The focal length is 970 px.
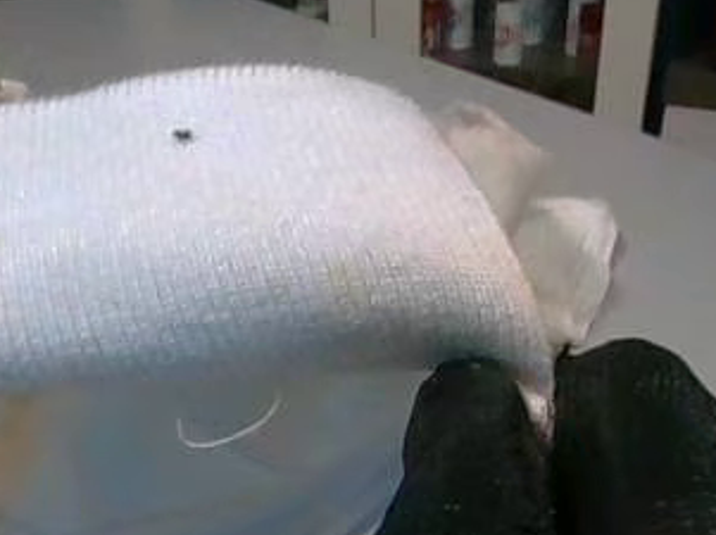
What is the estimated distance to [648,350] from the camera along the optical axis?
0.276 ft

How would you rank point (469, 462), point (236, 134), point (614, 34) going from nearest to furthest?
point (469, 462) → point (236, 134) → point (614, 34)

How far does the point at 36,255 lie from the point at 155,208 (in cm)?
1.3

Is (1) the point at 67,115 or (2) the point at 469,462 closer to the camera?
(2) the point at 469,462

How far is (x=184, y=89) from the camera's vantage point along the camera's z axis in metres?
0.108

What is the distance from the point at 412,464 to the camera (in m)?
0.076

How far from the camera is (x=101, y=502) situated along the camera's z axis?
5.25 inches

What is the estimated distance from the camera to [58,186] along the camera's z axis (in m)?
0.103

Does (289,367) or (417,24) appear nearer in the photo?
(289,367)

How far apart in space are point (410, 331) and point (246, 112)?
0.101ft

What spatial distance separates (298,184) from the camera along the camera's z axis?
9.2 centimetres

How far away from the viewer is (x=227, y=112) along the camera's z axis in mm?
103

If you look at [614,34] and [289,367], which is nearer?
[289,367]

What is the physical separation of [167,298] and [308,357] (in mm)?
14

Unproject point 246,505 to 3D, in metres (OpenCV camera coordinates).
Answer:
(-0.014, 0.030, 0.122)

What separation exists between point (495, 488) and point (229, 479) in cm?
5.9

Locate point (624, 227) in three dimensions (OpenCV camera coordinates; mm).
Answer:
(161, -24, 563)

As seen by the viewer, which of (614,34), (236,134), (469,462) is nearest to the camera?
(469,462)

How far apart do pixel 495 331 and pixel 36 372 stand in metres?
0.045

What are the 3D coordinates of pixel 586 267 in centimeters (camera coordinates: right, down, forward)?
(11.7, 0.0, 48.1)

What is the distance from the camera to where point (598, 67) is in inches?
47.26

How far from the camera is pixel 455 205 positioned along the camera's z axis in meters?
0.094
